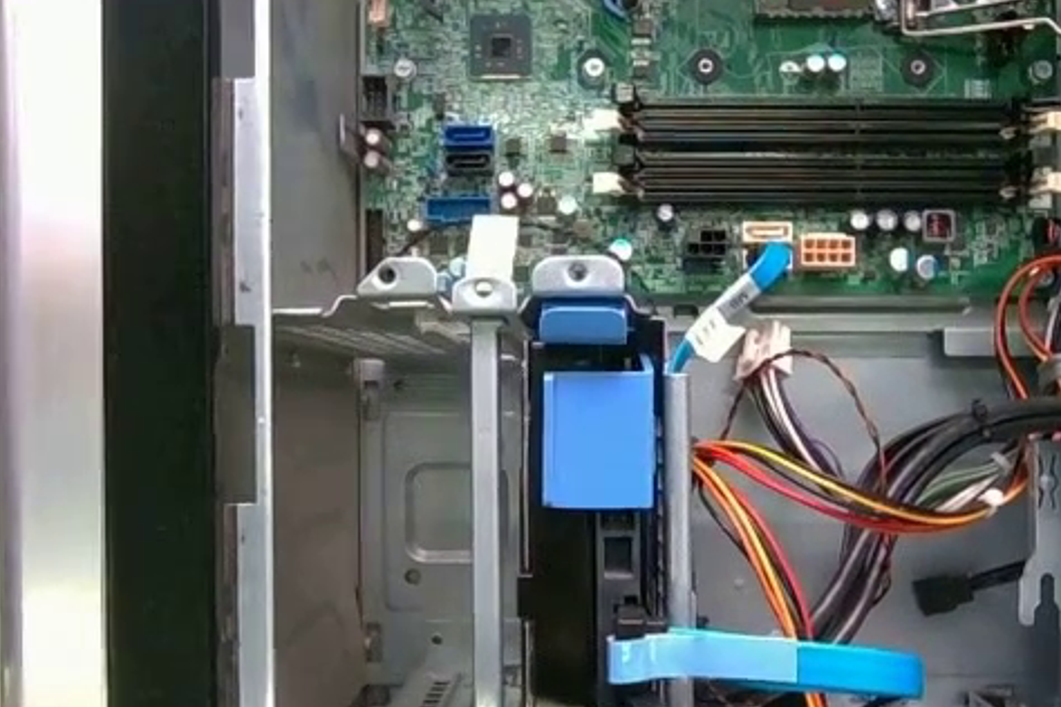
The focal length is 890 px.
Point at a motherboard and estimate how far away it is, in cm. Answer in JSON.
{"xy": [652, 61], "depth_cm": 30.8}
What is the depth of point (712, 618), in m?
0.32
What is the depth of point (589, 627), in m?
0.17
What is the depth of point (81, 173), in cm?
32.5
